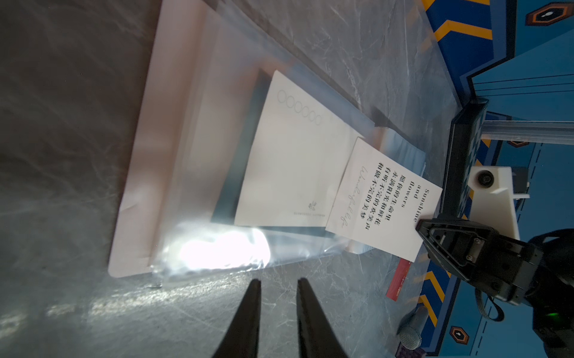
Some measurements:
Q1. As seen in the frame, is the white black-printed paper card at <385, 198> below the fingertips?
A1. No

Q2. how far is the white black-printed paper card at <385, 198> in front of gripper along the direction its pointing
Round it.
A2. 5 inches

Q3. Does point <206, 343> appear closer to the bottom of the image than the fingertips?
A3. Yes

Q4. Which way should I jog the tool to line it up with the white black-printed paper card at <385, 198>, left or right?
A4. Right

